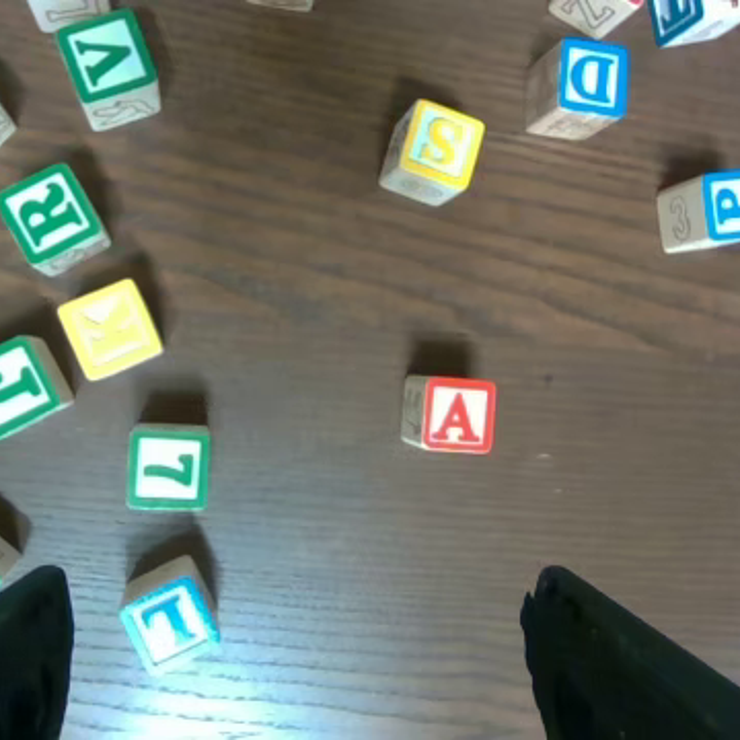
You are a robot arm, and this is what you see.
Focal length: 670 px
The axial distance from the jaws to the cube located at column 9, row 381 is 14.5 centimetres.
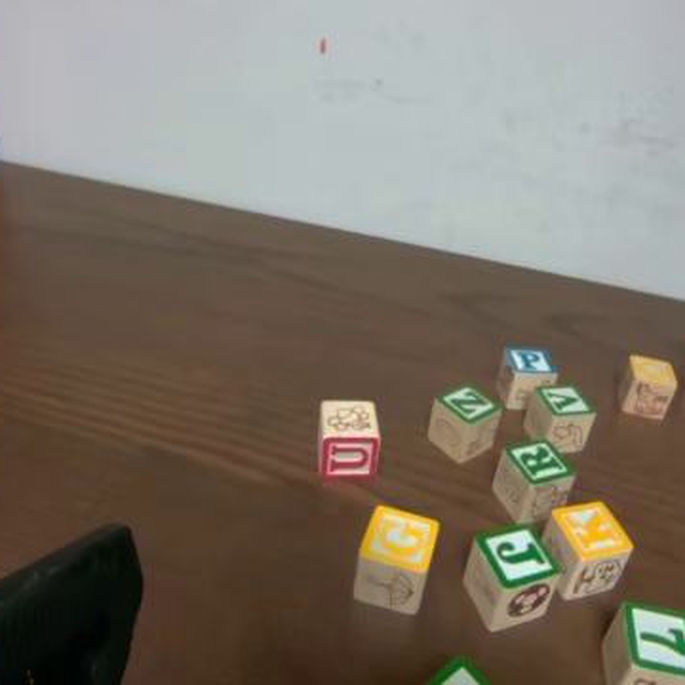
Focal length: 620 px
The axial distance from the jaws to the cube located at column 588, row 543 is 14.4 centimetres.
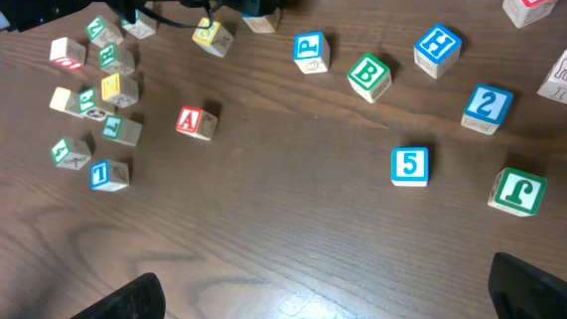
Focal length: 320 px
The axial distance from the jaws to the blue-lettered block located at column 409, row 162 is 18.3 centimetres.
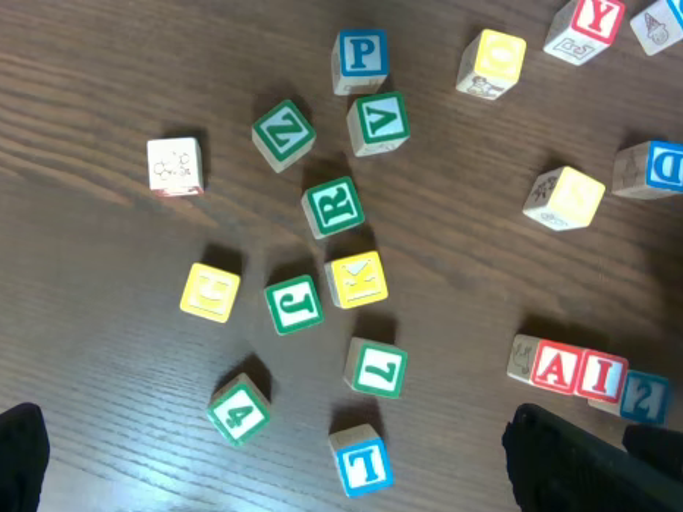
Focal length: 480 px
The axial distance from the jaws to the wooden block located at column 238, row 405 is 15.0 centimetres.
